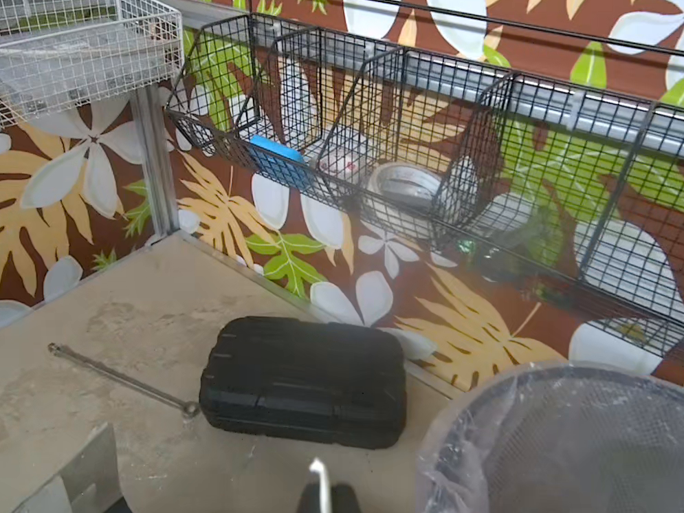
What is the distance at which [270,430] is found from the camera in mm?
553

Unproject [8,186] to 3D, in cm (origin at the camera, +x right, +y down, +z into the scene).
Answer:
(-50.0, -9.8, 67.0)

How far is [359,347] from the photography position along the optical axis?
0.603 meters

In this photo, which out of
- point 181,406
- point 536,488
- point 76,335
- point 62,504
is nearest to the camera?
point 62,504

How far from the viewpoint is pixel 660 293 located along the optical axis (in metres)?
0.463

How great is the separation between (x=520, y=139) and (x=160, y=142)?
63.5 centimetres

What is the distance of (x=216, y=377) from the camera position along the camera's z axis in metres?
0.551

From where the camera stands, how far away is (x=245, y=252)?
84.9 centimetres

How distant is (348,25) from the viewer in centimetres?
52.4

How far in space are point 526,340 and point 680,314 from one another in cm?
16.0

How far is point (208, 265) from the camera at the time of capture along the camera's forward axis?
0.823 m

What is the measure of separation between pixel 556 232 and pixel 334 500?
1.533 ft

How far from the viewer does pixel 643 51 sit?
0.382 meters

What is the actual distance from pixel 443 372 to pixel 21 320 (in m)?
0.642

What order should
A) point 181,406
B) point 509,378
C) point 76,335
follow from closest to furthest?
point 509,378, point 181,406, point 76,335

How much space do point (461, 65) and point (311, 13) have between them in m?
0.210

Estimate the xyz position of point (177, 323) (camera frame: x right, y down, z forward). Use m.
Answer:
(-0.257, 0.097, 0.710)

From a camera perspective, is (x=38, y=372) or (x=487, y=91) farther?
(x=38, y=372)

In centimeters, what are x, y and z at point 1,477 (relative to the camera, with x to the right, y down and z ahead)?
(-38.6, 23.2, 51.0)

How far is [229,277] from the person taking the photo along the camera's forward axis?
2.625ft

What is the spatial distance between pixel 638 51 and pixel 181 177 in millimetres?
726

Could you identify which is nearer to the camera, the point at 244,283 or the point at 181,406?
the point at 181,406
